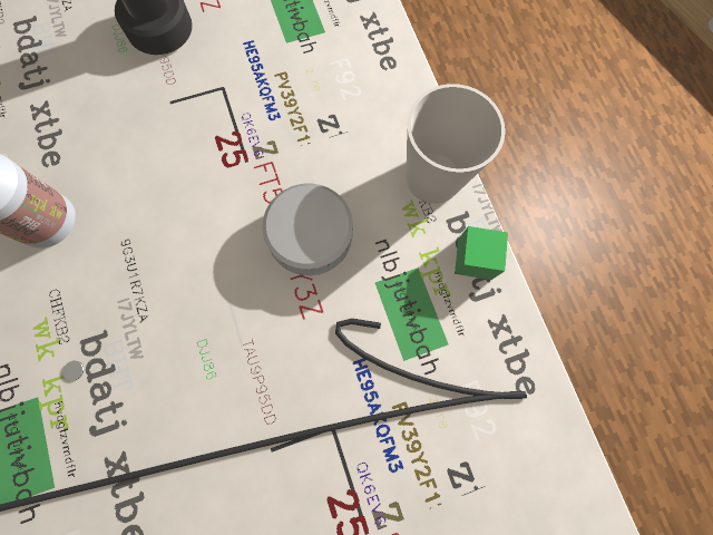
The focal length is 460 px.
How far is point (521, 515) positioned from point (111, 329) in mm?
410

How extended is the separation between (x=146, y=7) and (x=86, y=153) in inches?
6.26

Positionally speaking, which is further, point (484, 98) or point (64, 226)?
point (64, 226)

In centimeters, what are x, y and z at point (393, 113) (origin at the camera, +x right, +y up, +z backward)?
(4.1, 16.8, -49.8)

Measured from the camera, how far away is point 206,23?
51.8 centimetres

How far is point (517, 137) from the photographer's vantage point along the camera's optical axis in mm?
1497

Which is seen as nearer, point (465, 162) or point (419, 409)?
point (419, 409)

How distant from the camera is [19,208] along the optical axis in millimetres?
385

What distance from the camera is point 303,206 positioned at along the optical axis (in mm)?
431

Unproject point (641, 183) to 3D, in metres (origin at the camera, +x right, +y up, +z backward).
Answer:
(0.913, 0.270, -1.471)

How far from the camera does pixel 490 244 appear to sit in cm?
42.5

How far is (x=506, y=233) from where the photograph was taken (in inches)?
16.87

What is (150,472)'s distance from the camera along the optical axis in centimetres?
39.8

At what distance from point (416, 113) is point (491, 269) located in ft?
0.509

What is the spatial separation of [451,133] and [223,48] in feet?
0.898

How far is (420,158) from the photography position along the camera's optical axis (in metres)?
0.383
